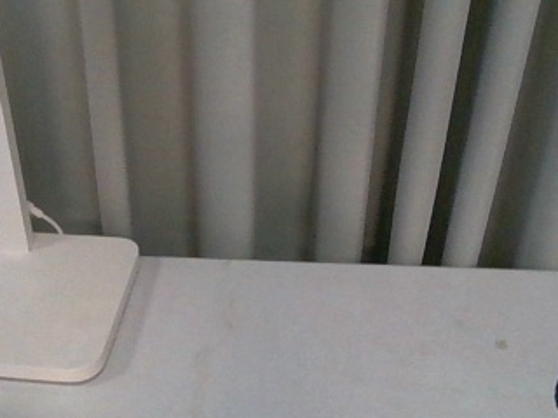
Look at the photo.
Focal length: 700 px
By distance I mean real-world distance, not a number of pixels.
how far is it point (520, 364) to point (81, 321) Answer: Just about 12.1 in.
i need the depth for point (213, 293) Answer: About 21.7 in from the camera.
Can you tell how far point (358, 307) is from the camera? Answer: Somewhere near 21.4 in.
What's the depth to point (117, 51)? Answer: I'd estimate 21.9 in.
